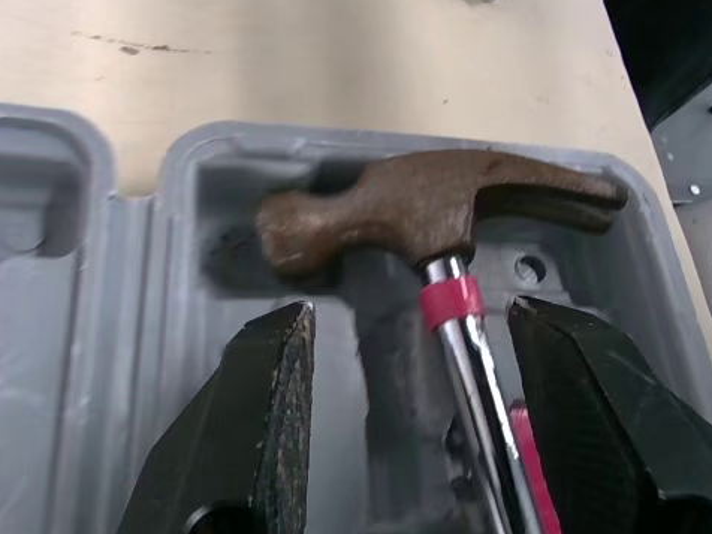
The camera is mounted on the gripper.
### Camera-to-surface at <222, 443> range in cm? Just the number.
6.3

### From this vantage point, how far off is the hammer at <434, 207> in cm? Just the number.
11.7

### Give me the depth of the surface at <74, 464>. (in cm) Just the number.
9.1

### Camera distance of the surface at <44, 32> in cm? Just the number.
14.5

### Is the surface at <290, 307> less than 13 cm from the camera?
Yes.

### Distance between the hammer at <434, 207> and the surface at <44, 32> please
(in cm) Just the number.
10.8

